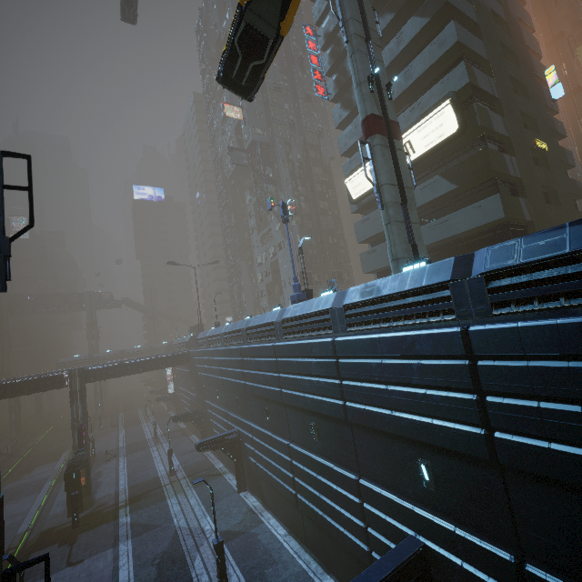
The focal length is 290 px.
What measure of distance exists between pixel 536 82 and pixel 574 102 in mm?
26638

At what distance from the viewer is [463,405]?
835 centimetres

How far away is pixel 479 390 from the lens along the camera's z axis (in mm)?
8141

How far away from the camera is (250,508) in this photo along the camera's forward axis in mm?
21734

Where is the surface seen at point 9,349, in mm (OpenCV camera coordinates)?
(-62746, 13076, 64875)

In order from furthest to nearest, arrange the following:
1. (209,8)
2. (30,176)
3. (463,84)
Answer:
(209,8) > (463,84) > (30,176)

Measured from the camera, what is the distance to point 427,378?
926 centimetres

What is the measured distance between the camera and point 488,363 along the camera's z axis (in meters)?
7.73

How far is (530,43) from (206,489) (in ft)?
165

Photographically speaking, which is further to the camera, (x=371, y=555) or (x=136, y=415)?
(x=136, y=415)

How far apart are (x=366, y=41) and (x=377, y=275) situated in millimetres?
17438

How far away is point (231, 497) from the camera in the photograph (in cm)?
2364

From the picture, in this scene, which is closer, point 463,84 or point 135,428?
point 463,84

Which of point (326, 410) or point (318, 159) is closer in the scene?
point (326, 410)

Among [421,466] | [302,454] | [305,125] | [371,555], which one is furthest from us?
[305,125]

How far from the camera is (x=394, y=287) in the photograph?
10.9 meters

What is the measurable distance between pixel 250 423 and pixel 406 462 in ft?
49.0

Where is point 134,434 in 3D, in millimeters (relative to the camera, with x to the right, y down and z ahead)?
(-25386, 23179, 47094)

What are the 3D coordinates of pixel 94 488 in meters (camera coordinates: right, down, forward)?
(-19.86, 19.96, 29.36)

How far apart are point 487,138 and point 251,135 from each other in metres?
34.7

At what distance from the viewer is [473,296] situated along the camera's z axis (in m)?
8.33

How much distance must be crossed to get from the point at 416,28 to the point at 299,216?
25849 mm

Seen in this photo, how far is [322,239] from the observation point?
46.0 metres
